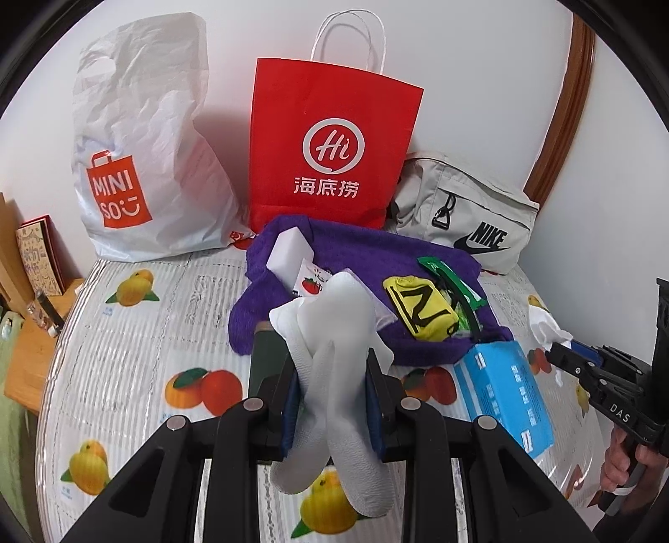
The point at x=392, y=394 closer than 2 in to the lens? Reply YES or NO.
NO
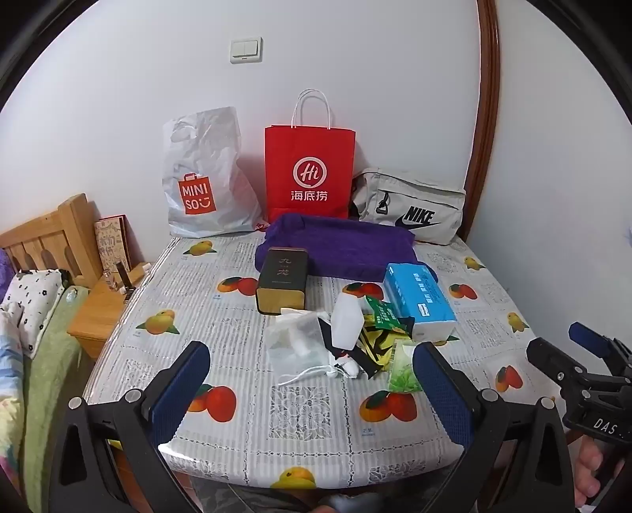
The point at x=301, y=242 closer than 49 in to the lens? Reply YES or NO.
YES
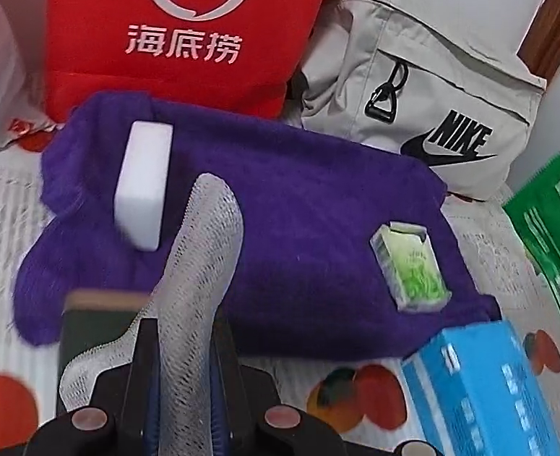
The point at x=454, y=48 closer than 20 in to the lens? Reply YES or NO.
YES
